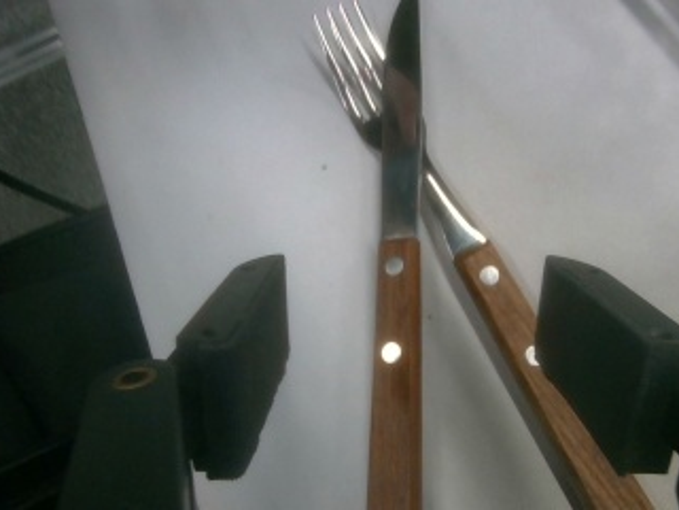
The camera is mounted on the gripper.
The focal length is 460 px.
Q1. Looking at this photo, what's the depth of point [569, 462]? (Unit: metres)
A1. 0.123

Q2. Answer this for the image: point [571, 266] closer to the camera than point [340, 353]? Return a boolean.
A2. true

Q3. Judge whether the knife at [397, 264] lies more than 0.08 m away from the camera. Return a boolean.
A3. true

